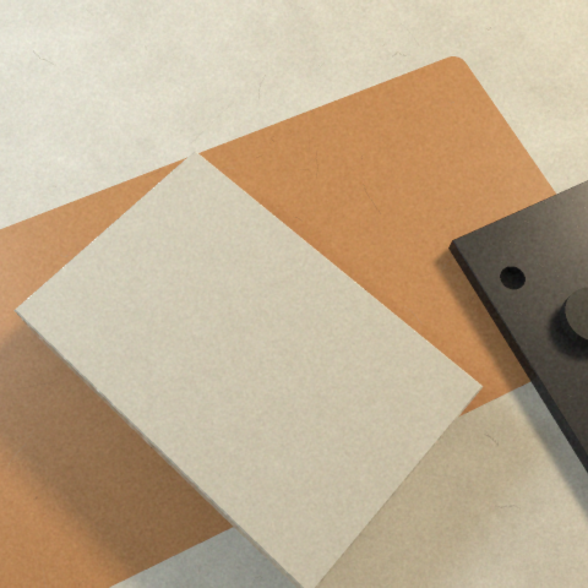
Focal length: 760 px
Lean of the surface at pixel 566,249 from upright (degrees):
90 deg
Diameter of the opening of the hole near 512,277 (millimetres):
14 mm
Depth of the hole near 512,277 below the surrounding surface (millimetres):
8 mm
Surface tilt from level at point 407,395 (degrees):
0 deg
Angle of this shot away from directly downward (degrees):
22 deg
